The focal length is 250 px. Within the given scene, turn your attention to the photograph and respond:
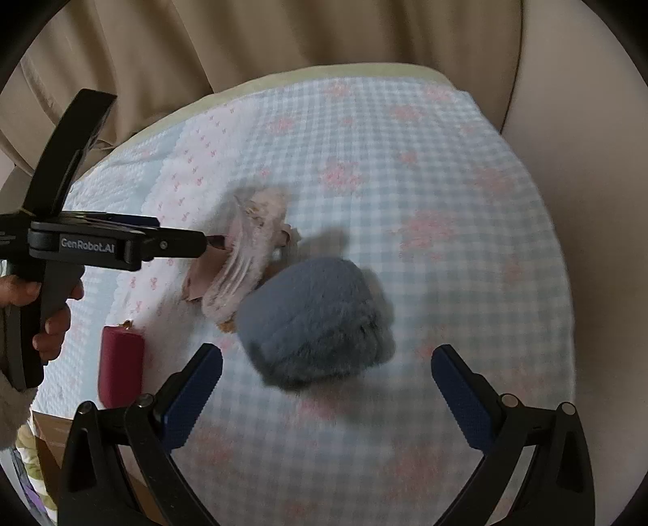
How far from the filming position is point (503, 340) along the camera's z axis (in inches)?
5.78

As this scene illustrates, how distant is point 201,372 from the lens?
8.6 cm

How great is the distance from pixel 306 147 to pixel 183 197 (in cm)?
17.8

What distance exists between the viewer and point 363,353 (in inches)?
5.46

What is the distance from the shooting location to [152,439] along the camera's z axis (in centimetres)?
4.5

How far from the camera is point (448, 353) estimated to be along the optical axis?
0.094 m

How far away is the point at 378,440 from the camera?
143 millimetres

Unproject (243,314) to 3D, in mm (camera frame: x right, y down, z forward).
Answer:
(-49, 25, 145)

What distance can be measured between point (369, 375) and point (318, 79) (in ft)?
1.465

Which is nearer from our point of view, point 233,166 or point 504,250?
point 504,250

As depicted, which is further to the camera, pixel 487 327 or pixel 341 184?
pixel 341 184

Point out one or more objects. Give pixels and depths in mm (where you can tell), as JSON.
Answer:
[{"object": "blue-grey ball", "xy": [316, 320], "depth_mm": 127}, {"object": "cloth", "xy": [203, 279], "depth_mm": 184}, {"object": "beige wall", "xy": [587, 162]}]

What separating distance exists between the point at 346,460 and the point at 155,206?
39.0cm

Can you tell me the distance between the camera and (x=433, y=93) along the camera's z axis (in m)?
0.277

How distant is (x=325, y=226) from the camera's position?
0.218 metres

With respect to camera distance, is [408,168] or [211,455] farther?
[408,168]

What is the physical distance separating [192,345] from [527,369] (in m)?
0.287

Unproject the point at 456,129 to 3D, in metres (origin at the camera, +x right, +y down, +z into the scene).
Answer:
(0.164, -0.180, 0.239)
